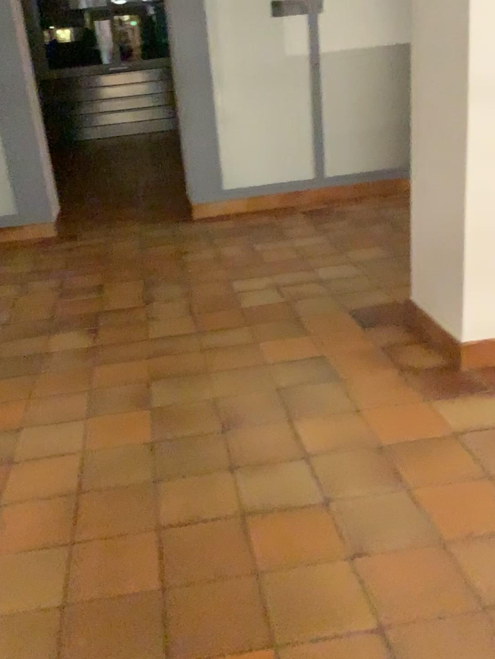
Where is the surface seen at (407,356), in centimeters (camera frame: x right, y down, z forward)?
(67, 11, 303)

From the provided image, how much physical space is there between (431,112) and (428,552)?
171 cm

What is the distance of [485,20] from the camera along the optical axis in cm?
249

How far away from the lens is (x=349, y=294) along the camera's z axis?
3.77 meters

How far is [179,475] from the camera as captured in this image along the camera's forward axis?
238 centimetres

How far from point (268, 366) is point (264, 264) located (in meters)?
1.44

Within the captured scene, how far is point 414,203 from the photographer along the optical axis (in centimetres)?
310

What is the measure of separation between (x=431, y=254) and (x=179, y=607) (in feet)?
6.14

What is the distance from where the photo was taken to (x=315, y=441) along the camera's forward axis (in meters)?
2.51

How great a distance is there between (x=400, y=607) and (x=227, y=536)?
0.52 meters

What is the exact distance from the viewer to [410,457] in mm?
2362

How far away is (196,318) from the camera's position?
3.66 m

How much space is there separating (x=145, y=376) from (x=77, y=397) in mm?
303

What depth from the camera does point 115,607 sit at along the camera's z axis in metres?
1.85

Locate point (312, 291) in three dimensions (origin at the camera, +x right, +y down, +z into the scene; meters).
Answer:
(0.35, -0.20, 3.87)

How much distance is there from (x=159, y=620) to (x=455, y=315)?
67.5 inches

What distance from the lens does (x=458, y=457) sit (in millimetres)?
2337

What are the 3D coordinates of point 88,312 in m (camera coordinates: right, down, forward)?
(-0.87, -0.10, 3.90)
